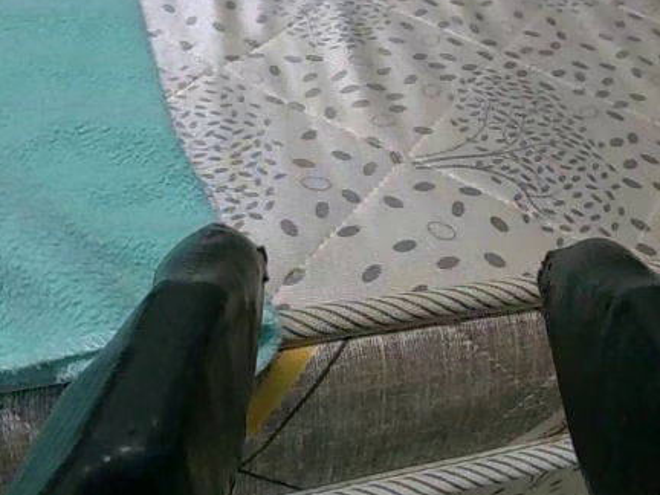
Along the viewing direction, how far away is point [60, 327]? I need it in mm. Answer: Looks like 179 millimetres.
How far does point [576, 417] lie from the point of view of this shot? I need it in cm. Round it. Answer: Roughly 9 centimetres.
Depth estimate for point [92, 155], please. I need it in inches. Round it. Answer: 9 inches or so.
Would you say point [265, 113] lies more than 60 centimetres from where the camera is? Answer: Nope.
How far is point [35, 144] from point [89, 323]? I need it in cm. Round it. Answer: I'd say 9 centimetres.
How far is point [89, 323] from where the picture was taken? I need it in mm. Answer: Around 181 millimetres.
